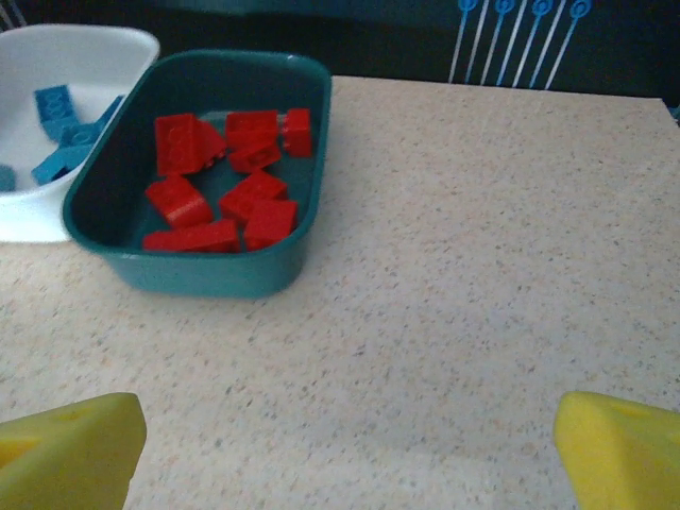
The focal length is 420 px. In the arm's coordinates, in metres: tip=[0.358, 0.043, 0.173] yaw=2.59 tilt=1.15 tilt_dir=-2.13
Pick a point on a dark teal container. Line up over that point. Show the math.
Dark teal container: at (109, 215)
Where the gripper would land: below the image
Offset right in the image ≈ -0.172 m
Offset up in the image ≈ 0.186 m
Image right, in the arm's axes = (cos(yaw), sin(yaw)) = (cos(2.59), sin(2.59)) = (-0.852, 0.524)
Image up, in the arm's axes = (-sin(yaw), cos(yaw)) = (-0.524, -0.852)
Move = offset right × image right + offset up × image up = -0.172 × (-0.852, 0.524) + 0.186 × (-0.524, -0.852) = (0.049, -0.249) m
Target = tip + move = (0.358, 0.043) + (0.049, -0.249) = (0.407, -0.206) m
Length of the move = √(0.049² + (-0.249)²) = 0.254 m
Already lined up (within 0.02 m)? 0.254 ≥ 0.02, so no
